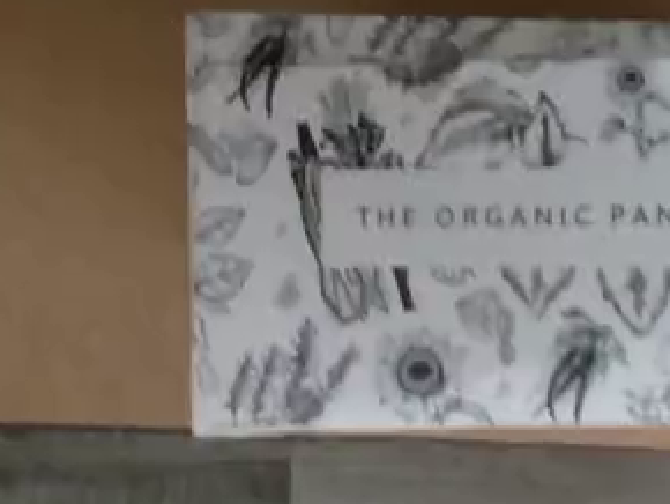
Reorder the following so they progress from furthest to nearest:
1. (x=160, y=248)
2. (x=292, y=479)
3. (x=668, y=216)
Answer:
(x=292, y=479)
(x=160, y=248)
(x=668, y=216)

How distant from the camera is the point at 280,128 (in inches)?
8.23

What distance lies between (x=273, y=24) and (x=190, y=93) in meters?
0.016

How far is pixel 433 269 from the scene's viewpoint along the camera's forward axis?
20.5 centimetres

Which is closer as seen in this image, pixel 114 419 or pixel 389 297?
pixel 389 297

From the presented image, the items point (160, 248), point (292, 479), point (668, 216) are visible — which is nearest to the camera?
point (668, 216)

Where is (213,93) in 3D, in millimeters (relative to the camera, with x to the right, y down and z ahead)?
(-18, -24, 212)

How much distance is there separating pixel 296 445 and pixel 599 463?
10.1cm

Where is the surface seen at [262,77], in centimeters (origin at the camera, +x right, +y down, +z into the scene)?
(-1.1, -2.6, 21.0)

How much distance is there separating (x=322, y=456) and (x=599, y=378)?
0.894ft

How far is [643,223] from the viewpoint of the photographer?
0.198m

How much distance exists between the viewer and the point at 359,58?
0.208 metres

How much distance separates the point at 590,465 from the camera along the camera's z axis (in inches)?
17.88

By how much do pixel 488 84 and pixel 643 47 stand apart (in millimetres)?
23

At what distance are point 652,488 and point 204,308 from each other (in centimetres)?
27.7

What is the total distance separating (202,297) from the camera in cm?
21.3

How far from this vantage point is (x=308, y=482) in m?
0.467

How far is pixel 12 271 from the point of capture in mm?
407

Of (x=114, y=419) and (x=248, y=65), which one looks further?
(x=114, y=419)

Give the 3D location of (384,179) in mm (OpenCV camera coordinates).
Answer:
(7, -11, 205)

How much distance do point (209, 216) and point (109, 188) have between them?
0.648 ft

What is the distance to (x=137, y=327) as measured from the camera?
0.402 metres
